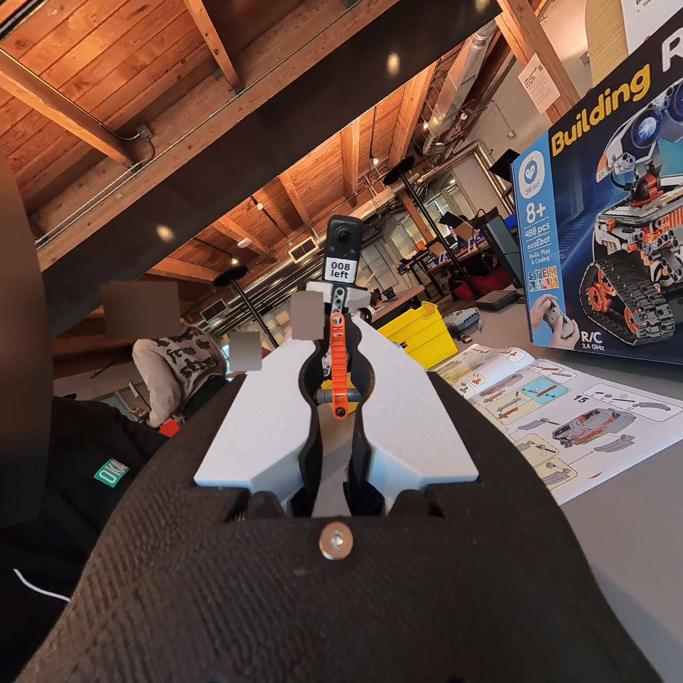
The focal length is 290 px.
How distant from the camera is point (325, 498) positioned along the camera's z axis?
369 mm

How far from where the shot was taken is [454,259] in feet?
10.032

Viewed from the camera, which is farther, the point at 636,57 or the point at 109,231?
the point at 109,231

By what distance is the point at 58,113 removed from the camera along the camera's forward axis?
2.013 m

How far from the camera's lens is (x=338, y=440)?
1.720 feet

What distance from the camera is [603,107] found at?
226mm

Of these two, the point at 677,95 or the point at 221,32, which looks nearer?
the point at 677,95

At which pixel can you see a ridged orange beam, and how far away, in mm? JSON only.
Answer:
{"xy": [337, 364], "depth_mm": 138}

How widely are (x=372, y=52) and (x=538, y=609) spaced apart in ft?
12.293

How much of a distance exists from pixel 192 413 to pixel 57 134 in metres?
2.919

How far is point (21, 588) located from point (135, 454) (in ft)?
0.510

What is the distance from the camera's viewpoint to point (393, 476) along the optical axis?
6.7cm

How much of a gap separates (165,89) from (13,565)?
3636mm

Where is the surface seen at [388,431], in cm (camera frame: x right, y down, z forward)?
(1.2, 2.4, 7.5)

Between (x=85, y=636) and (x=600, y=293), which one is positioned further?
(x=600, y=293)

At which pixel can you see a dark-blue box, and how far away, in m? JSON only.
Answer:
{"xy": [610, 229], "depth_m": 0.235}

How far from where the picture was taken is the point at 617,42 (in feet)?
0.912

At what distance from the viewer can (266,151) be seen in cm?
276.0

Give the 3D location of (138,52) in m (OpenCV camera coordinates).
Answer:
(-1.578, -2.247, 2.228)
